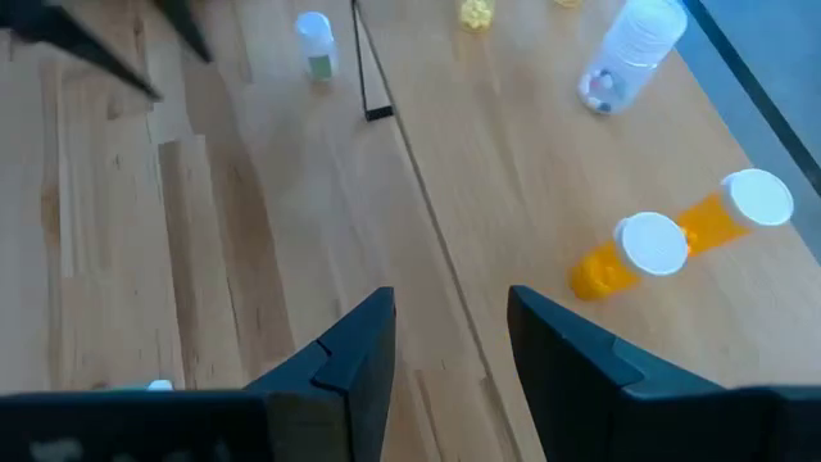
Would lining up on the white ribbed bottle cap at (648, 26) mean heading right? yes
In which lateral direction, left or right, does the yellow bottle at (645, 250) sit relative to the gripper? Going by the photo, right.
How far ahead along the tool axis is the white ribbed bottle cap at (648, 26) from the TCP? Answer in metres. 0.134m forward.
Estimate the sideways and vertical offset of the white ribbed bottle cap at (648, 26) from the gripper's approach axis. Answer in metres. It's 0.104m right and 0.079m up in the gripper's frame.
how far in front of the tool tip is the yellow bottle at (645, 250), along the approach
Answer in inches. 2.1in forward.
